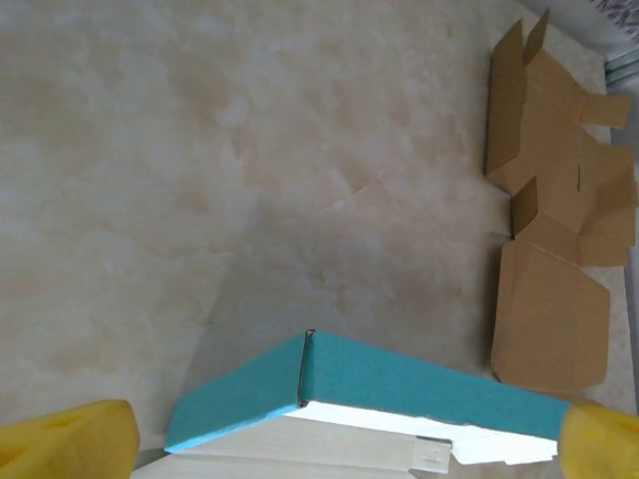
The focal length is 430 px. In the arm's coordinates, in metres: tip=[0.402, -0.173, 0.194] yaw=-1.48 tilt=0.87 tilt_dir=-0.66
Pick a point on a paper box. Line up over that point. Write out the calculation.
Paper box: at (323, 378)
Spot straight below the gripper: (136, 365)
Offset right in the picture ≈ 0.030 m
Offset up in the picture ≈ 0.003 m
Picture right, in the arm's axes = (cos(yaw), sin(yaw)) = (cos(-1.48), sin(-1.48)) = (0.091, -0.996)
Picture up, in the arm's axes = (-sin(yaw), cos(yaw)) = (0.996, 0.091)
Move = offset right × picture right + offset up × picture up = 0.030 × (0.091, -0.996) + 0.003 × (0.996, 0.091) = (0.006, -0.030) m
Target = tip + move = (0.402, -0.173) + (0.006, -0.030) = (0.408, -0.203) m
Distance to move = √(0.006² + (-0.030)²) = 0.031 m
Lined up already (within 0.02 m)? 0.031 ≥ 0.02, so no
